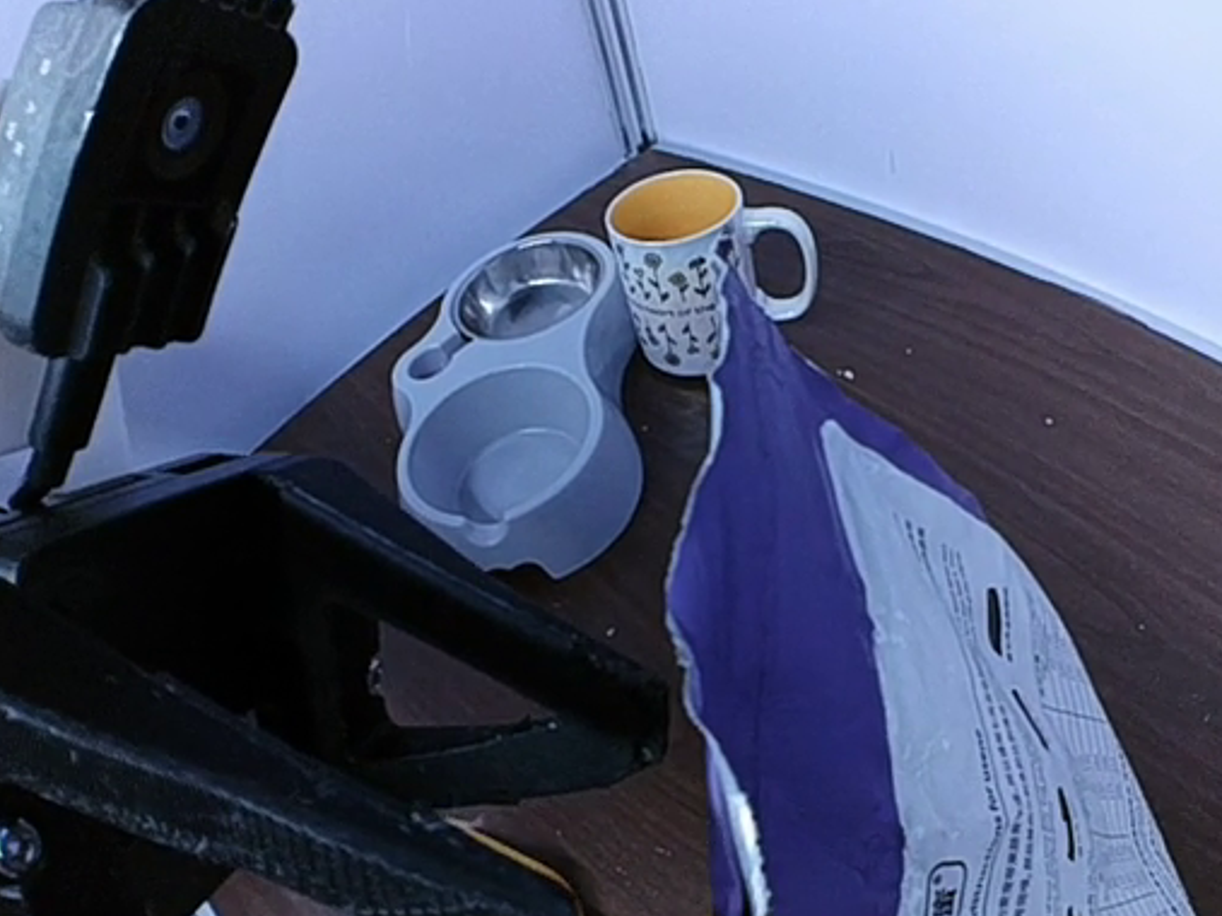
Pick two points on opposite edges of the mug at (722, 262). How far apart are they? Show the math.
Actual span: about 12.6 cm
Edge pixels: (624, 290), (814, 236)
Apparent span = sqrt((814 - 624)^2 + (290 - 236)^2) = 198 px
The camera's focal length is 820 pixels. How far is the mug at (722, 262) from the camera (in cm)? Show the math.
Distance = focal length * actual span / apparent span = 820 * 12.6 / 198 = 52.2 cm
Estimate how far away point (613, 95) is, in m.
0.78
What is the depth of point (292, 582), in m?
0.12
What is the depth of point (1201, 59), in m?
0.40
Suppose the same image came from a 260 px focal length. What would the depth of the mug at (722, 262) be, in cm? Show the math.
Distance = focal length * actual span / apparent span = 260 * 12.6 / 198 = 16.5 cm
